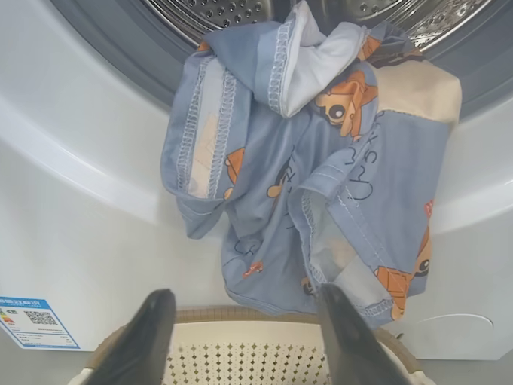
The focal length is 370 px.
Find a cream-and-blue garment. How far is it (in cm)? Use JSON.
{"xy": [308, 131], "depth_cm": 20.8}
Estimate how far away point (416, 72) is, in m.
0.221
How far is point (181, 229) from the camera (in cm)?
27.4
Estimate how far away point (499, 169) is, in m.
0.249
